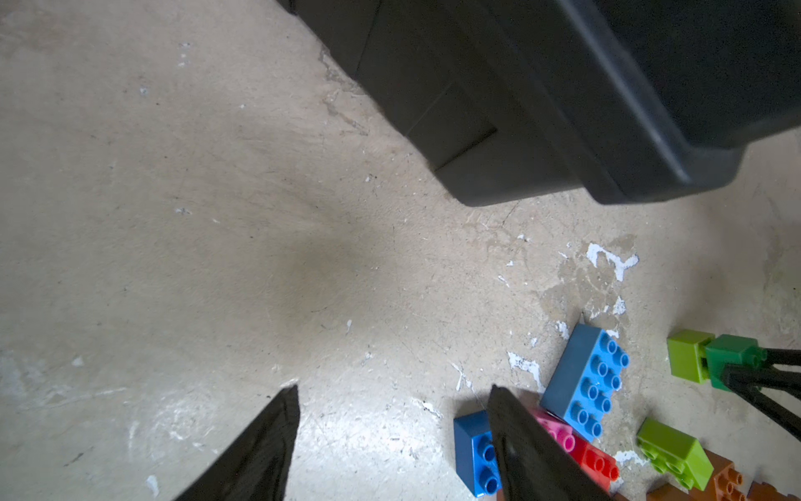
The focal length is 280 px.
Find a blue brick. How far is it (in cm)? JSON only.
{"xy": [585, 381], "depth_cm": 18.5}
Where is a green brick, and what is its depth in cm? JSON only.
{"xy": [674, 451], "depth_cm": 20.5}
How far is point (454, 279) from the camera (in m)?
0.177
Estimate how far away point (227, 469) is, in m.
0.063
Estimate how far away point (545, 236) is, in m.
0.205
